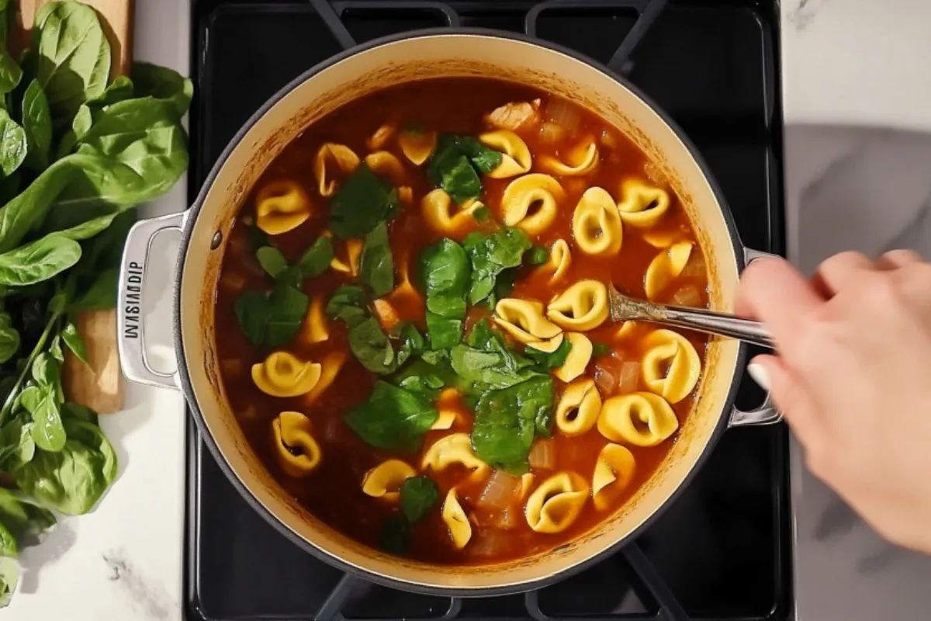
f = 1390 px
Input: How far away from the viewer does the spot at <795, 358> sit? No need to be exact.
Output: around 56 cm
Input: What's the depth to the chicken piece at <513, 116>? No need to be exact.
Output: around 75 cm
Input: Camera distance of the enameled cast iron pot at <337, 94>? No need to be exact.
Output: around 73 cm
